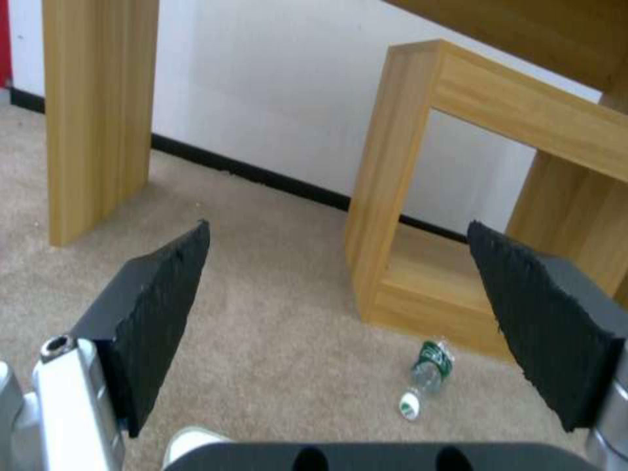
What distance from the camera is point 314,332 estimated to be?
0.68 m

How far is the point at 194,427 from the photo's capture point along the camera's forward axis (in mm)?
439

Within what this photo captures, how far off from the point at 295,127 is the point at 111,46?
658 millimetres

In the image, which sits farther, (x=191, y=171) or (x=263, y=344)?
(x=191, y=171)

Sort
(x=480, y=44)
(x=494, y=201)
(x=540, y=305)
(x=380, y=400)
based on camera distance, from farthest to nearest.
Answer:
1. (x=494, y=201)
2. (x=480, y=44)
3. (x=380, y=400)
4. (x=540, y=305)

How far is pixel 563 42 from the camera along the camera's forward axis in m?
0.91

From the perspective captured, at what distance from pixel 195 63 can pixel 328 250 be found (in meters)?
0.71

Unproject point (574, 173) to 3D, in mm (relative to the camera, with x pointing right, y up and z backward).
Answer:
(740, 132, -891)

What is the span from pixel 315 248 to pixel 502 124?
549 mm

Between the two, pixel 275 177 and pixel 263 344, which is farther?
pixel 275 177

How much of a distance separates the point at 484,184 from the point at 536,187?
0.30m

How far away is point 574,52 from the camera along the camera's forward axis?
3.019 feet

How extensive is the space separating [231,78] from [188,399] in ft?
3.08

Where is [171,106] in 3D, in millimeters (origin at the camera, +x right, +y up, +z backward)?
(-536, 365, -1188)

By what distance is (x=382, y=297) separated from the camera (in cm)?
74.0

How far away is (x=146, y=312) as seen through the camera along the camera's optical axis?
0.244ft

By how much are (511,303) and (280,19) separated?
119.3 centimetres

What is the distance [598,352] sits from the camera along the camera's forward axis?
73 mm

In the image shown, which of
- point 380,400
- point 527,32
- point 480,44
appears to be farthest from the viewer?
point 480,44

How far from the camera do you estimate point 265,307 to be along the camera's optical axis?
2.274ft

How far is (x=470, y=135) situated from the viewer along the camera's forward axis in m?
1.25

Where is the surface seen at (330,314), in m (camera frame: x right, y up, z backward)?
(0.037, -0.139, -0.748)

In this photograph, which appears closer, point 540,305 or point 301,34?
point 540,305
